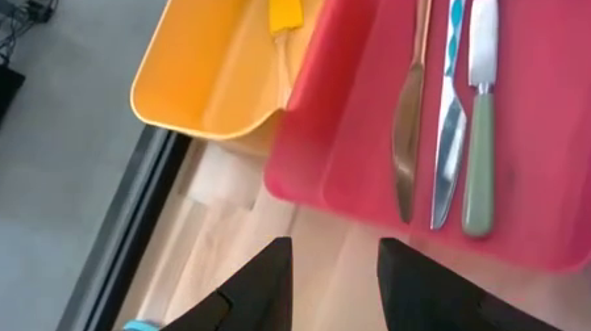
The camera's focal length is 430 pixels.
Distance of pixel (577, 265) from camera < 0.1 metres? No
Along the optical axis, what's the offset from pixel (363, 283) to pixel (102, 68), in m? Answer in a sentence. It's 1.77 metres farther away.
Guess how far pixel (36, 129) is from the lens. [m] Tell me briefly. 2.16 metres.
For this image, is pixel (1, 54) less than 4 metres away from the camera? Yes
What distance separates pixel (429, 86) from the camera, in m? Tell me briefly. Close to 0.32 metres.
Can you tell how far pixel (134, 41) is from the camera, in m? Tell me briefly. Around 2.02 metres.
From pixel (363, 283), how far is pixel (577, 265), in m? Answer in a sentence. The distance is about 0.13 metres.
